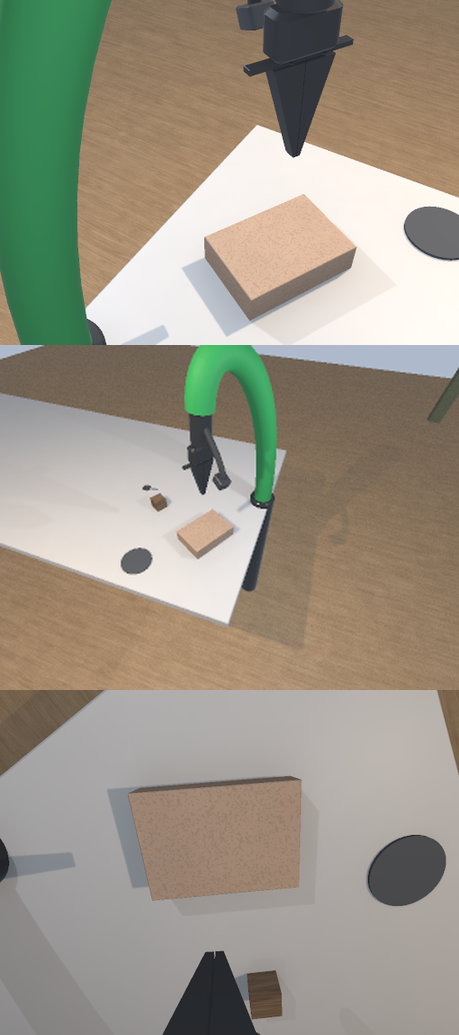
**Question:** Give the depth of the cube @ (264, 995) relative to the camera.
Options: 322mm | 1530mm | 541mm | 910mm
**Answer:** 322mm

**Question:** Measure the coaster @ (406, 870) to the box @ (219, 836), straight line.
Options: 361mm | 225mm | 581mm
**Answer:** 225mm

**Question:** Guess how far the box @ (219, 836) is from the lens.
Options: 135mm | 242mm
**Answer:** 242mm

